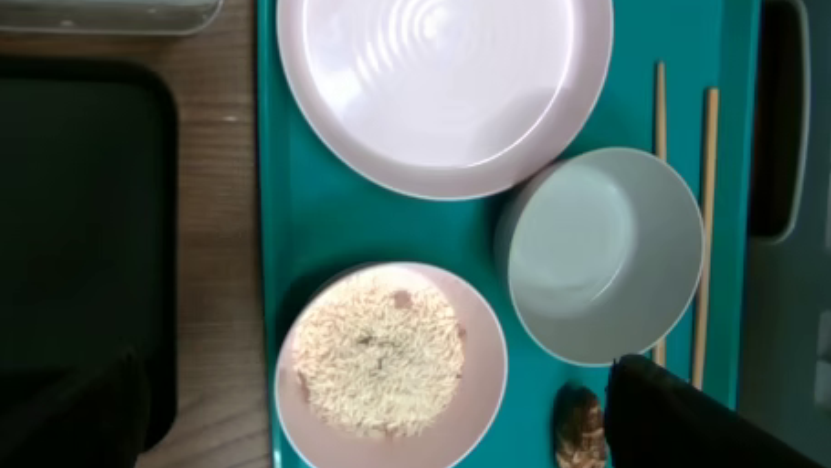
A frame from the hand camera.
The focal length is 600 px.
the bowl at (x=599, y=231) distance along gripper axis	24.0 cm
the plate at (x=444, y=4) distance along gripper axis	26.0 cm
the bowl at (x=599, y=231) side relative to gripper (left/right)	right
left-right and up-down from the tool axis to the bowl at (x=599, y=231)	13.5 cm to the right, 12.3 cm down
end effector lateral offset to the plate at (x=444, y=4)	3.5 cm to the right
